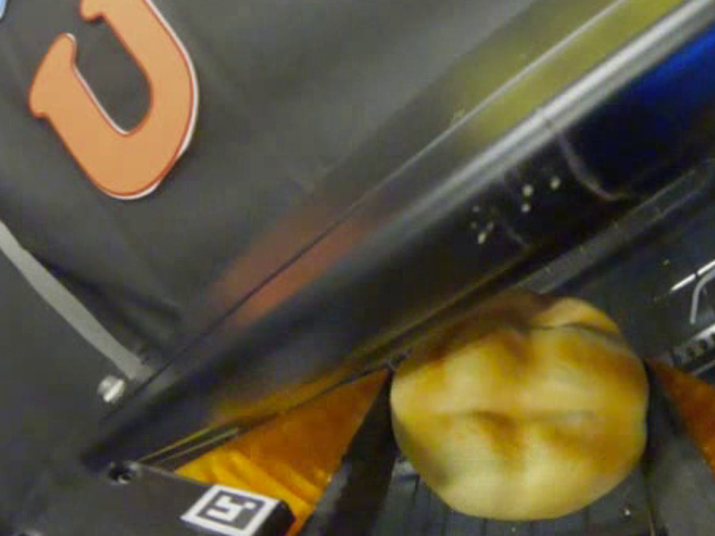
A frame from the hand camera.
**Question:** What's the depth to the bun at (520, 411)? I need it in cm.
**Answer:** Depth: 11.0 cm.

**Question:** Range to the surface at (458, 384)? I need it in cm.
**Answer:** Somewhere near 11.7 cm.

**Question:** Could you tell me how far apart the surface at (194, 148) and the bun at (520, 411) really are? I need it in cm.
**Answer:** Roughly 53.2 cm.

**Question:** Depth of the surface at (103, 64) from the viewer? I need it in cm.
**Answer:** Close to 56.0 cm.

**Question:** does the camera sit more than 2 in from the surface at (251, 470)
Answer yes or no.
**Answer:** Yes

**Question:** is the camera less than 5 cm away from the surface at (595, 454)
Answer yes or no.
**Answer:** No

